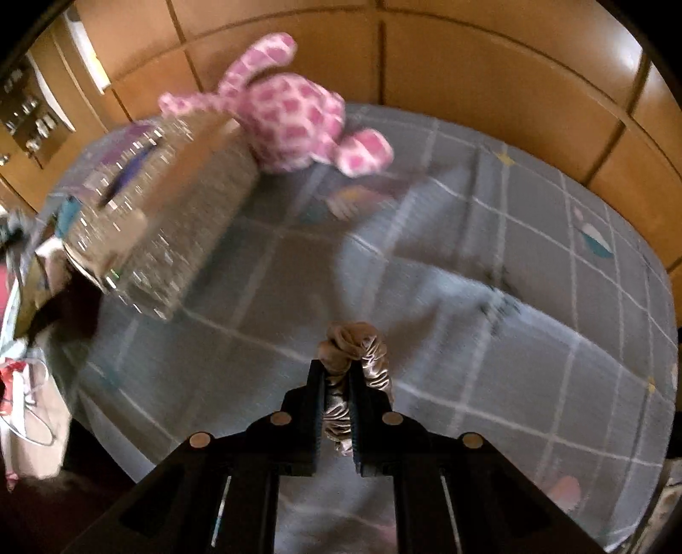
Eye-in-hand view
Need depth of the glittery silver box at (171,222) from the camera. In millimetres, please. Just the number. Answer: 154
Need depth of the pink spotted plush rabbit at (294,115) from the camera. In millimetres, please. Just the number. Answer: 176
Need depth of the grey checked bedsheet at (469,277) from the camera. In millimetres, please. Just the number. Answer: 204
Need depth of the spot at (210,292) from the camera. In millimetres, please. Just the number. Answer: 215
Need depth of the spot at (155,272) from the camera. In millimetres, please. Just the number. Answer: 157
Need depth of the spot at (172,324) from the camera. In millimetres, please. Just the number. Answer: 206
